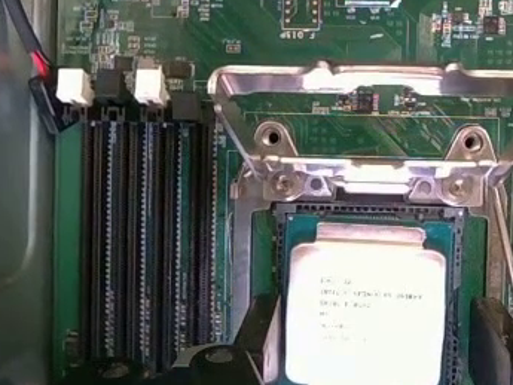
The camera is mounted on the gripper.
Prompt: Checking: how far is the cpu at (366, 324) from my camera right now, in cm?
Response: 15.8 cm

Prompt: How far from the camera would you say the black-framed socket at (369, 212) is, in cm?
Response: 15.7 cm

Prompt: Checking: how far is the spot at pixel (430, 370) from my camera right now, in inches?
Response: 6.2 in

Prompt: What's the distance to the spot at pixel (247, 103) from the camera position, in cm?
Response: 16.6 cm

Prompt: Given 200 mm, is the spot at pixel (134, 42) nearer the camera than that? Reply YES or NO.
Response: YES

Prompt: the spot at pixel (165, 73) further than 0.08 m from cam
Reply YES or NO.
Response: YES

